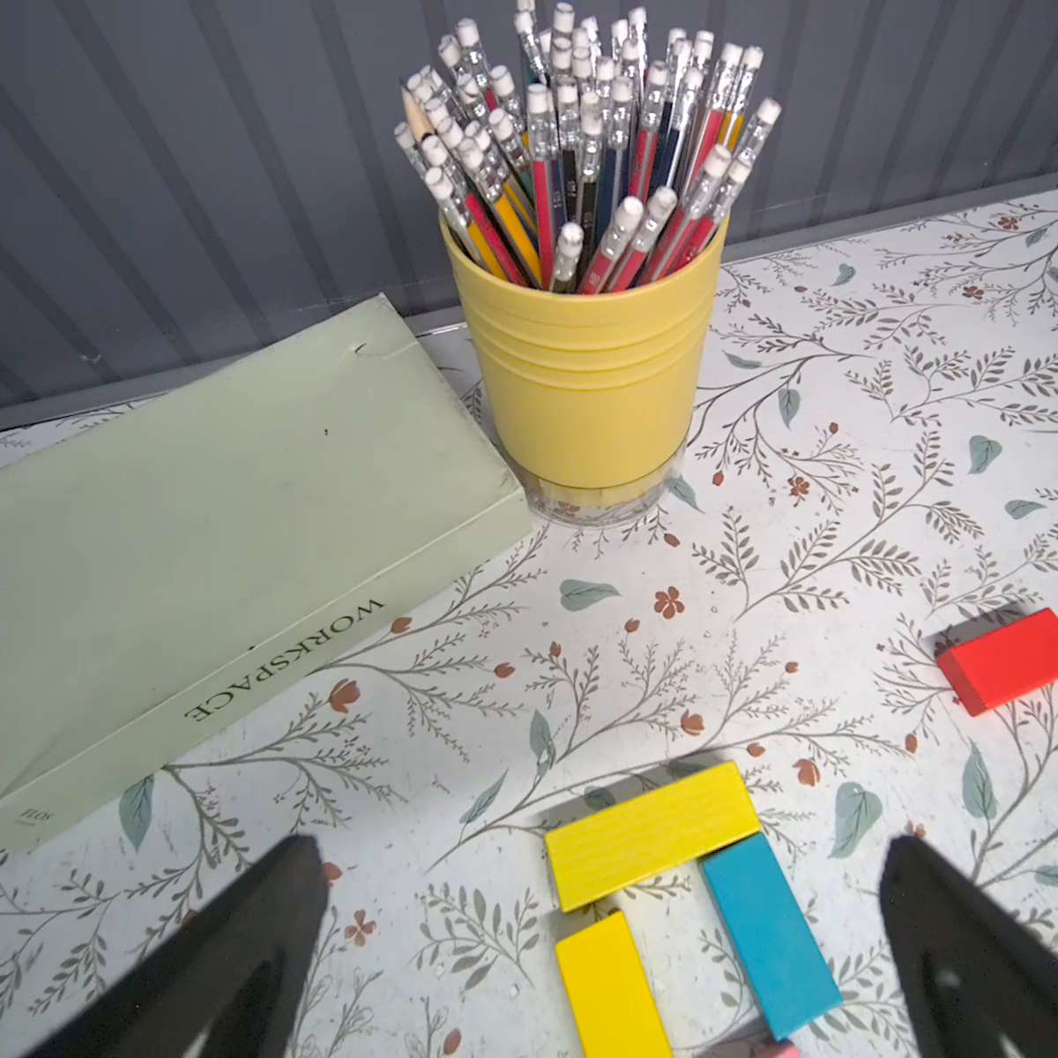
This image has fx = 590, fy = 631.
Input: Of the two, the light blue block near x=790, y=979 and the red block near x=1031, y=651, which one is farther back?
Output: The red block
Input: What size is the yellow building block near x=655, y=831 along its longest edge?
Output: 0.089 m
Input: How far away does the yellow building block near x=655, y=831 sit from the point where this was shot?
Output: 0.253 m
